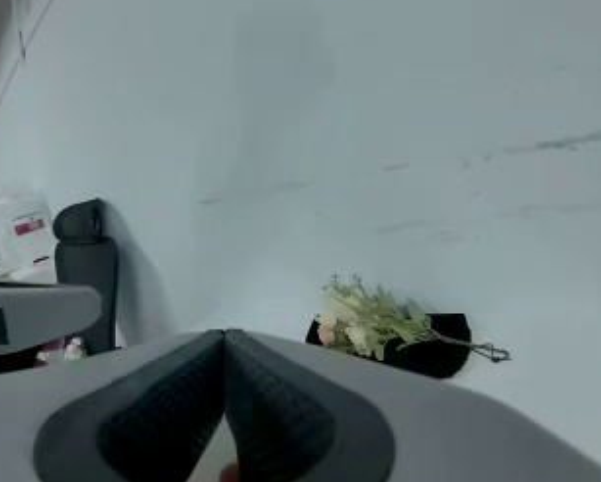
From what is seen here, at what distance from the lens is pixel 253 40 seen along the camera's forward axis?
54.1 centimetres

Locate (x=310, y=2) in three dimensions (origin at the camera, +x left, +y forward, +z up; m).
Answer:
(-0.043, 0.471, 0.456)

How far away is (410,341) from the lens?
20.26 inches

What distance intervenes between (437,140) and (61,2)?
1.560m

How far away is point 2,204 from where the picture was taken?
3.686 feet

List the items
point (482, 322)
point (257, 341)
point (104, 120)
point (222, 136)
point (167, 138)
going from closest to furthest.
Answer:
point (257, 341) < point (482, 322) < point (222, 136) < point (167, 138) < point (104, 120)

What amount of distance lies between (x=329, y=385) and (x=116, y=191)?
109.9 centimetres

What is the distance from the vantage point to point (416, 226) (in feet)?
1.810

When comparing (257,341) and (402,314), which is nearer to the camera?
(257,341)

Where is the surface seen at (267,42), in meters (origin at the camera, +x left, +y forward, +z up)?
(0.053, 0.533, 0.416)

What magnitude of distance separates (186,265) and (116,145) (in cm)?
49.6

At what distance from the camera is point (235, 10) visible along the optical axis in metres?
0.528

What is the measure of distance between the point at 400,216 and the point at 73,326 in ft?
1.745

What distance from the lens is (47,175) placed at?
47.38 inches

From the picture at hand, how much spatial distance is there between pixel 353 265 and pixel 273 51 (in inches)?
18.71

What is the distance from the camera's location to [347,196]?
58.5cm

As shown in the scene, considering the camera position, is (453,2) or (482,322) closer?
(453,2)

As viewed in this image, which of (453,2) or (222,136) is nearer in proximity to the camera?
(453,2)

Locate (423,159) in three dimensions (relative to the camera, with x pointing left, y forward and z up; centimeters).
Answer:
(-22.0, 50.7, 13.4)

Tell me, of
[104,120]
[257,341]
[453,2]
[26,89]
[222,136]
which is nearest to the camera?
[257,341]

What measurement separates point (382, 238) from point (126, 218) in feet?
2.834

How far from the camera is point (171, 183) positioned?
2.568ft

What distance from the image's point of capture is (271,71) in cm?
55.4
